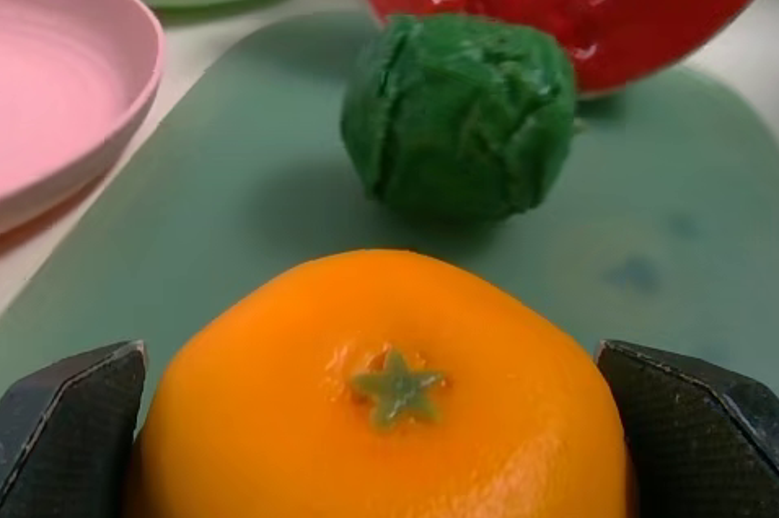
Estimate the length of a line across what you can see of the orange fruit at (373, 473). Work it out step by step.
Physical span ~ 6.3 cm
Edge pixels: (132, 473), (629, 473)
Span in the image = 629 - 132 = 497 px
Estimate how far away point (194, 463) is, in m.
0.075
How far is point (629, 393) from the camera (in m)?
0.091
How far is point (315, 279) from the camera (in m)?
0.093
